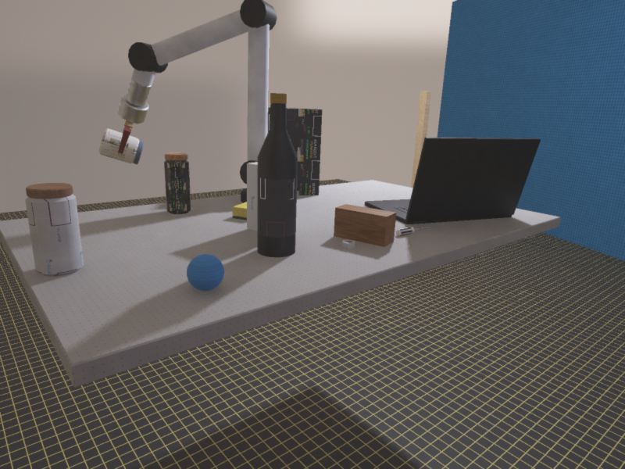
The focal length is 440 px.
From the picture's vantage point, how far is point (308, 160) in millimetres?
1419

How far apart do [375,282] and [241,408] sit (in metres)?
1.180

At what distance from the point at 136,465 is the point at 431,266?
1199 millimetres

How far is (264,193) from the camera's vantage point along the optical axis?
822 mm

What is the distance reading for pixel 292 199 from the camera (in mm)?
835

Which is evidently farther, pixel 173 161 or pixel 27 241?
pixel 173 161

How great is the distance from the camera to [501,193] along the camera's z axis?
1.192 metres

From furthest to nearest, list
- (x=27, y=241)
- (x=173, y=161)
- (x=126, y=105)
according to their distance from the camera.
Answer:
(x=126, y=105) → (x=173, y=161) → (x=27, y=241)

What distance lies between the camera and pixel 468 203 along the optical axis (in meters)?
1.167

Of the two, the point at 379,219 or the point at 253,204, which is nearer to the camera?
the point at 379,219

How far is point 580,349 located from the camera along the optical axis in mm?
2271

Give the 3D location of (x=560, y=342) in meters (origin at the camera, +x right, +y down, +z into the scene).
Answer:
(1.303, 0.568, 2.326)

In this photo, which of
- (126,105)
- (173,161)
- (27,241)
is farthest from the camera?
(126,105)

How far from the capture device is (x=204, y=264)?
66.1cm

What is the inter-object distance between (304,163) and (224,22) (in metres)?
0.465

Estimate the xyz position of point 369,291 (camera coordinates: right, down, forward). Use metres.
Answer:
(0.370, 0.370, 2.892)

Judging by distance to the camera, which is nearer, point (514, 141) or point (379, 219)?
point (379, 219)

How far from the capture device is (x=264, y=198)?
825mm

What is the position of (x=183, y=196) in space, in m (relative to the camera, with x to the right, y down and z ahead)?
(-0.330, -0.097, 1.137)

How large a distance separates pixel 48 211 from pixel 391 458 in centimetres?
133.6

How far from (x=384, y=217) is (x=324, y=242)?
13.9 cm

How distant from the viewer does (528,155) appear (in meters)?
1.158

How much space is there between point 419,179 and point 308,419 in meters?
1.075
